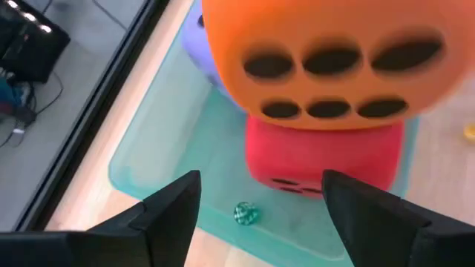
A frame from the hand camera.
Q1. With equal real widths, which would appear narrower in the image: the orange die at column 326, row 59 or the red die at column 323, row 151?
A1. The red die.

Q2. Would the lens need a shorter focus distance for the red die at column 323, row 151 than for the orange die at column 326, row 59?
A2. No.

